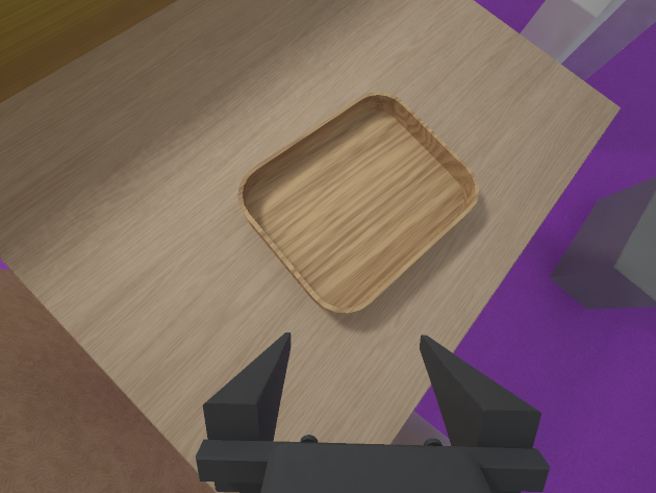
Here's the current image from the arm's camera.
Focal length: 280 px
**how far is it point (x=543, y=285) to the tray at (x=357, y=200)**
132.2 centimetres

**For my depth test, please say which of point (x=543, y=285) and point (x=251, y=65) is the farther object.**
point (x=543, y=285)

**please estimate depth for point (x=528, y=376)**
116.3 centimetres

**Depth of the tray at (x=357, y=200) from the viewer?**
39.5 centimetres

